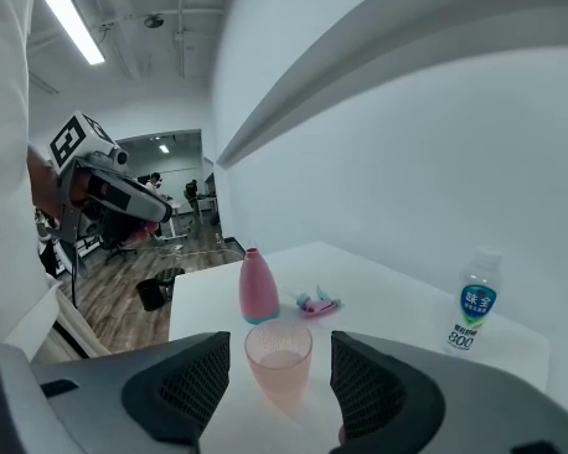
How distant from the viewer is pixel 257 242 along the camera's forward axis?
2.062 metres

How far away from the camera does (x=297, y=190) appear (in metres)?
1.087

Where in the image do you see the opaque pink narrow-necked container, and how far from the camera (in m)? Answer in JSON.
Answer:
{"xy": [258, 287], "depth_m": 0.345}

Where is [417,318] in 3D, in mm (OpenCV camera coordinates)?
(274, 180, 312)

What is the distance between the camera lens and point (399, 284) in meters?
0.437

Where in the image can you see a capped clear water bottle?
(474,299)

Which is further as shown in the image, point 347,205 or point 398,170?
point 347,205

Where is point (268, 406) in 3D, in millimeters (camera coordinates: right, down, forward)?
(-19, 238, 186)

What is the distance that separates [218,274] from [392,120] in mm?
726

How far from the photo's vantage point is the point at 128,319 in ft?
4.465

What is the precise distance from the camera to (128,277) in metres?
2.243

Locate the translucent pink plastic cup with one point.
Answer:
(278,361)

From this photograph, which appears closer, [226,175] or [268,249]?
[268,249]

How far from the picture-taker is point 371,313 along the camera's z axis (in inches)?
13.79

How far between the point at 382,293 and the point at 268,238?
133.4 centimetres

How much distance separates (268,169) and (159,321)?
64.74 inches

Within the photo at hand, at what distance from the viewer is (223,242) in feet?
11.671

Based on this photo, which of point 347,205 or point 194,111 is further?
point 194,111

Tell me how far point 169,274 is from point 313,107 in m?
2.007

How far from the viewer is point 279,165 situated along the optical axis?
1.250 meters
